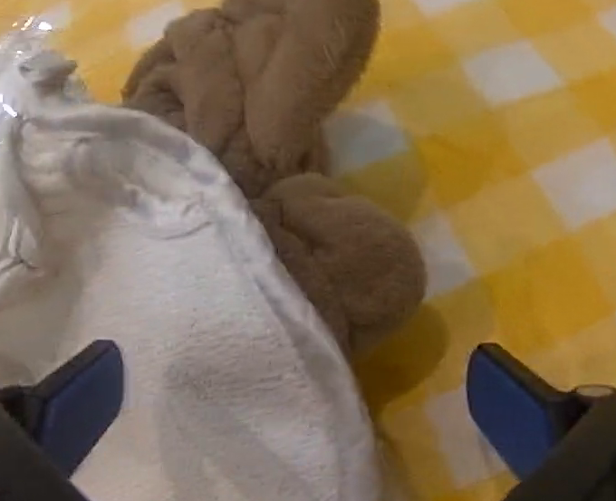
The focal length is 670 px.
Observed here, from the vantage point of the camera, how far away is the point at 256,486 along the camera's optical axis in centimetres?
13.0

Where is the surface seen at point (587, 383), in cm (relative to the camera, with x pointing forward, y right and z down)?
(17.2, 7.6, 3.7)

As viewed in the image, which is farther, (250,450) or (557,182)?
(557,182)

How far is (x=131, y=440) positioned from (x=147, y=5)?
23.2 centimetres

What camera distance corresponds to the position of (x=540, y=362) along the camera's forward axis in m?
0.18

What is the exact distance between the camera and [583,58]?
22.1 centimetres

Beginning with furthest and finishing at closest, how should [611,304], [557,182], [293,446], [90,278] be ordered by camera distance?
[557,182], [611,304], [90,278], [293,446]

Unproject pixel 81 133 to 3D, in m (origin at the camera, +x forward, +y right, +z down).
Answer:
(0.148, -0.052, -0.026)

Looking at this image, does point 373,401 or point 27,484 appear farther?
point 373,401

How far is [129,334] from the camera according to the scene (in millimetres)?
143

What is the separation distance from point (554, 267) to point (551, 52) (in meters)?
0.09

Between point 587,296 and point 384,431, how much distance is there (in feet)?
0.23

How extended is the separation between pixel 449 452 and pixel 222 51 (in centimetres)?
12.4

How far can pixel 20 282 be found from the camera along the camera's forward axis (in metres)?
0.15

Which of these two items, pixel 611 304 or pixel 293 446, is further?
pixel 611 304

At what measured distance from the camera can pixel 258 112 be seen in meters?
0.17

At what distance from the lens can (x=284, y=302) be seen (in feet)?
0.41

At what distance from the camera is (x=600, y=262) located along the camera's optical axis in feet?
0.61

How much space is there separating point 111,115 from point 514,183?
126 mm

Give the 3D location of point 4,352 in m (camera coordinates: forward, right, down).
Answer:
(0.155, -0.075, 0.026)

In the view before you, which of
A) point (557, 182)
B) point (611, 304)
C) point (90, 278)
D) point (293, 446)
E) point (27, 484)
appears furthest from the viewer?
point (557, 182)

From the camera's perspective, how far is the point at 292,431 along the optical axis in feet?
0.41

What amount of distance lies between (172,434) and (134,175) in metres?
0.06
